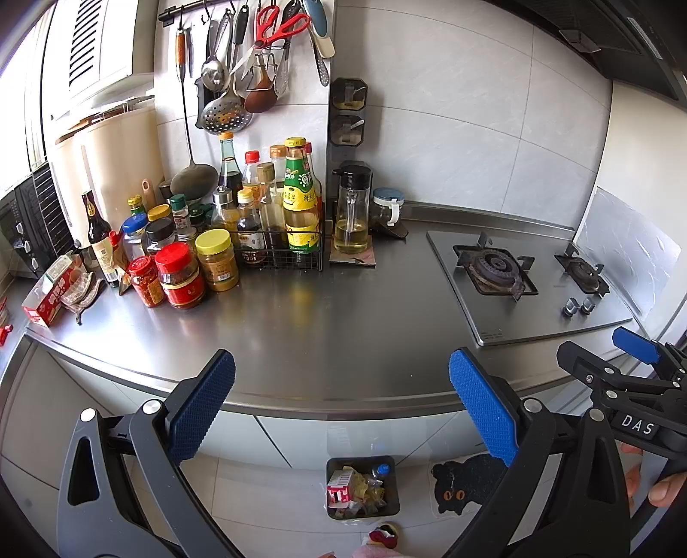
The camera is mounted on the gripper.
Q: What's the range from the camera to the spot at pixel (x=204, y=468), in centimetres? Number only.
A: 77.7
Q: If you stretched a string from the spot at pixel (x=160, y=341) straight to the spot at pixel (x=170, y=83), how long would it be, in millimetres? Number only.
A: 580
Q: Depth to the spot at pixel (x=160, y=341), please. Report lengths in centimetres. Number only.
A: 37.9
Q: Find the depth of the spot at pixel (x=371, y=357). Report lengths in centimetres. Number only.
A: 39.7
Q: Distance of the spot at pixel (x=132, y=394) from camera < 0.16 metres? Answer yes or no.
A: No.
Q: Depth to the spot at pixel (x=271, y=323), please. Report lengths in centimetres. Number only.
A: 44.0
